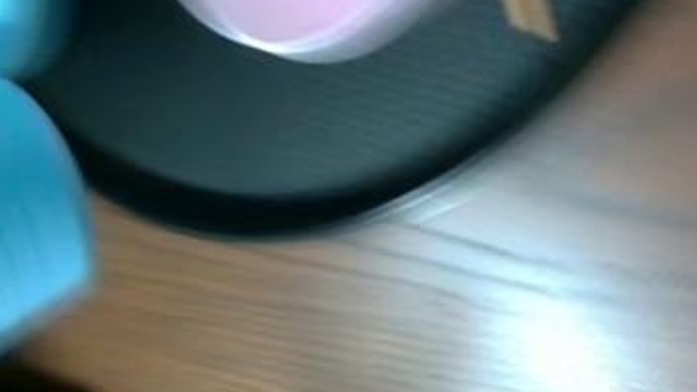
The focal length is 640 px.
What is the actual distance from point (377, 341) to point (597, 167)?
117mm

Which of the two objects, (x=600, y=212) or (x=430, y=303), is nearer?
(x=600, y=212)

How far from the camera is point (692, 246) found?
228mm

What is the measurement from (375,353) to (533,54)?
14.3cm

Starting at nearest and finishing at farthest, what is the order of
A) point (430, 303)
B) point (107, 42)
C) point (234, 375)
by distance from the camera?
1. point (430, 303)
2. point (107, 42)
3. point (234, 375)

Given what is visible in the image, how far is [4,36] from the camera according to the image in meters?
0.295

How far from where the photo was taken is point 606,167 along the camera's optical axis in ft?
0.758

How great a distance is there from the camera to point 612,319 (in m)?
0.244

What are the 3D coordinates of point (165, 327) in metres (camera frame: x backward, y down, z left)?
(-0.333, 0.070, 0.098)

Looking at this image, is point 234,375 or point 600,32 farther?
point 234,375

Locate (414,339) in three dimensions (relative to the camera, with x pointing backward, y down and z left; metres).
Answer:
(-0.278, 0.062, -0.028)

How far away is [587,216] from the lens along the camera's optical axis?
0.237 meters

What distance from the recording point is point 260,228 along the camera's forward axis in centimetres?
27.3

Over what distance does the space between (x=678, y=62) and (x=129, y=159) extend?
229mm

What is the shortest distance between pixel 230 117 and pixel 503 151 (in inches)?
4.63

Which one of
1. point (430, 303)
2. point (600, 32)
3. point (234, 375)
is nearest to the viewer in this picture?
point (600, 32)

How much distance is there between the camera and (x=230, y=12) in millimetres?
170

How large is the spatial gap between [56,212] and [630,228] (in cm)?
18.9

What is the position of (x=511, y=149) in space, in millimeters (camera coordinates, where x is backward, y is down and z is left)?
(-241, -17, -59)

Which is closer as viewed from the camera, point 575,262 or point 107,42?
point 575,262

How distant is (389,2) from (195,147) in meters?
0.156

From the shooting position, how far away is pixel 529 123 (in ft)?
0.714

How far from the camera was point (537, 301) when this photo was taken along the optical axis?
253mm
